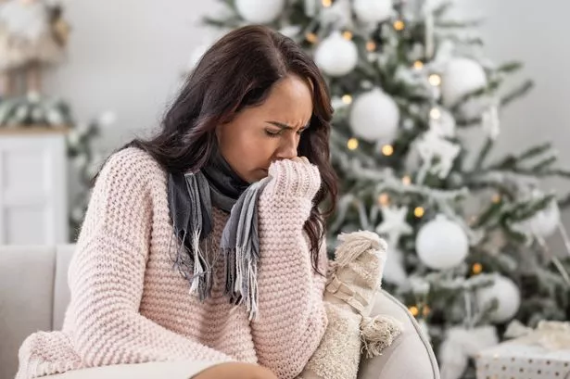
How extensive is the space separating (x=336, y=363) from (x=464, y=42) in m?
1.92

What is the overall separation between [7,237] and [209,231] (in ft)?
7.65

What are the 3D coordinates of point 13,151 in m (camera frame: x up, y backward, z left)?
(0.16, -3.86, 1.11)

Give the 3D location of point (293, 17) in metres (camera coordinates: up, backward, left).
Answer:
(0.60, -3.29, -0.03)

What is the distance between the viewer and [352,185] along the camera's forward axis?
10.7ft

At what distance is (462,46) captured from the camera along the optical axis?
11.9 feet

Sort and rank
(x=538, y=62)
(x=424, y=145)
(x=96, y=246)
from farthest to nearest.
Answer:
(x=538, y=62) → (x=424, y=145) → (x=96, y=246)

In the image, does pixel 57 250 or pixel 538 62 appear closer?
pixel 57 250

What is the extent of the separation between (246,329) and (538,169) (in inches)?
73.4

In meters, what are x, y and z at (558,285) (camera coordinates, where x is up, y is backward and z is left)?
(-0.34, -3.33, -0.96)

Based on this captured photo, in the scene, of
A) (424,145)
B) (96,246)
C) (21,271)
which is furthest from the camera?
(424,145)

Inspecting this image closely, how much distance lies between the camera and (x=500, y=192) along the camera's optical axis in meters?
3.44

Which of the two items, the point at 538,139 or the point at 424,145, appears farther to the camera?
the point at 538,139

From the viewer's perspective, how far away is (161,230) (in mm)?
1744

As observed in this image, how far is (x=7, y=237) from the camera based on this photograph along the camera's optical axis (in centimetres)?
391

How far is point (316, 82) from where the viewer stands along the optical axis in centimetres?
186

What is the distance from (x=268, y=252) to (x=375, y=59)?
1.60 m

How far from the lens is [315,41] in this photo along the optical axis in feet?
10.7

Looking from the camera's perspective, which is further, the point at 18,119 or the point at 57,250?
the point at 18,119

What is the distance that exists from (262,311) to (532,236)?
68.7 inches

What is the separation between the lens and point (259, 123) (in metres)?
1.77

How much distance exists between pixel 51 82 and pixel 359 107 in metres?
1.69

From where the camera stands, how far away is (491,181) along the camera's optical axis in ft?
10.9
